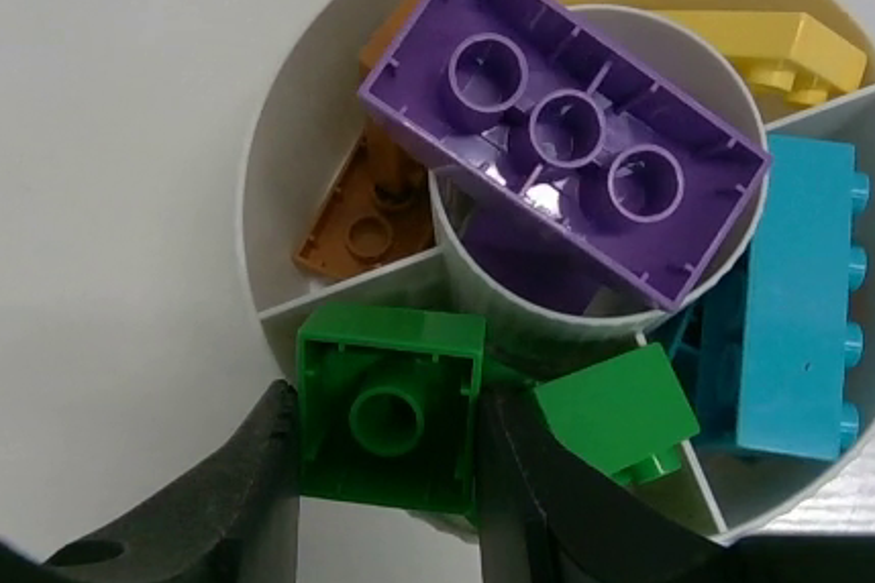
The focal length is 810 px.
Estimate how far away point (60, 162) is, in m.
0.284
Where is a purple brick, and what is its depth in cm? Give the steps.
Position in the image: (498, 88)
Opposite edges: (406, 24), (720, 240)
Size in pixels = √((720 − 406)² + (240 − 24)²) = 381 px
Physical size ≈ 6.4 cm
Distance = focal length × physical size ÷ size in pixels = 810 × 6.4 ÷ 381 = 13.6 cm
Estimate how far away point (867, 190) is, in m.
0.160
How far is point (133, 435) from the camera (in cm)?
26.0
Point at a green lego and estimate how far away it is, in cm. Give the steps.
Position in the image: (388, 376)
Opposite edges: (378, 503), (394, 308)
Size in pixels = √((394 − 378)² + (503 − 308)²) = 196 px
Physical size ≈ 3.4 cm
Distance = focal length × physical size ÷ size in pixels = 810 × 3.4 ÷ 196 = 14.1 cm
